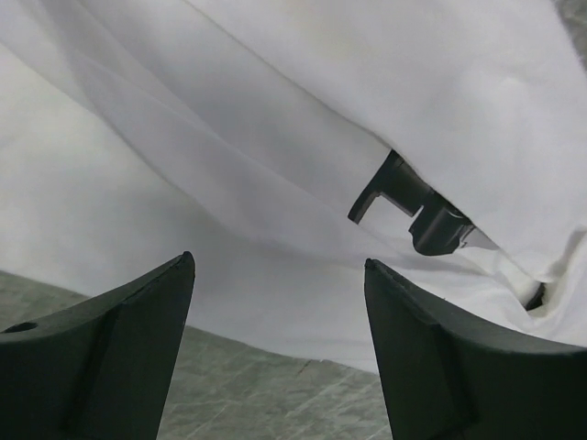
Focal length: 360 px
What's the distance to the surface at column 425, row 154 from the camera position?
Somewhere near 20 cm.
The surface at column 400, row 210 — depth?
That's 21 cm.
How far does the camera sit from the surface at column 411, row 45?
I'd estimate 17 cm.
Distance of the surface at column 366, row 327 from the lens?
Around 24 cm.
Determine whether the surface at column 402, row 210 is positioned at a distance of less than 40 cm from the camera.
yes
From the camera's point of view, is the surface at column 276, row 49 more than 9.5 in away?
no
